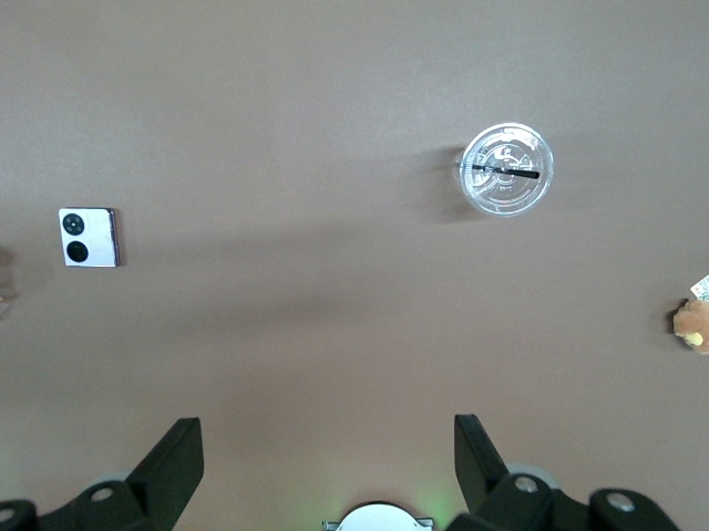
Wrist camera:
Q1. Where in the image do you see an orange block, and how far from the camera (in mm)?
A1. I can't find the orange block in this picture.

Q2. Give a pixel on a black straw, and its distance along the optical axis in mm.
A2. (509, 172), 444 mm

